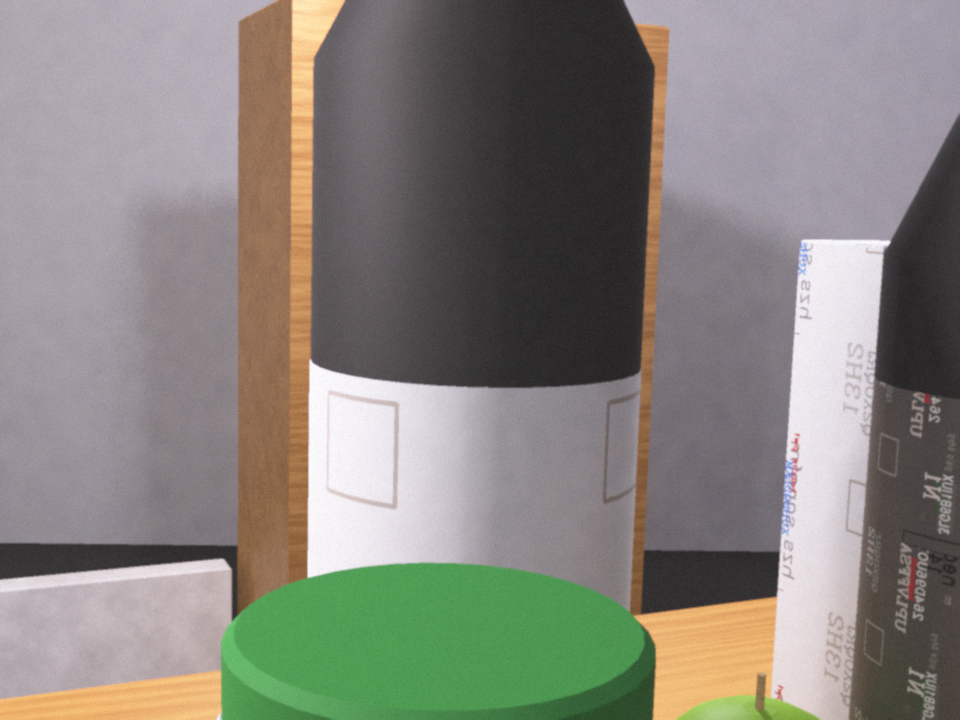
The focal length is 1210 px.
Q: Depth estimate for pixel (49, 561), please.
[1] 20.8 ft [2] 10.0 ft [3] 43.3 ft [4] 89.8 ft
A: [2]
Q: Would you say pixel (93, 24) sits under 5.2 ft away from the camera?
[1] Yes [2] No
A: [2]
Q: Camera distance of pixel (139, 256)?
[1] 10.2 ft [2] 2.7 ft [3] 20.1 ft [4] 5.2 ft
A: [1]
Q: Need the closer of pixel (231, 691) and pixel (883, 197) to the camera.
[1] pixel (231, 691) [2] pixel (883, 197)
A: [1]
Q: How far is pixel (51, 128) from me, looking through this camera?
[1] 2.2 ft [2] 4.7 ft [3] 10.1 ft
A: [3]
Q: Pixel (804, 17) is how far from the camera?
[1] 10.3 ft [2] 4.8 ft
A: [1]
Q: Distance, pixel (51, 128) to pixel (93, 24)?
[1] 0.9 ft [2] 1.6 ft
A: [1]
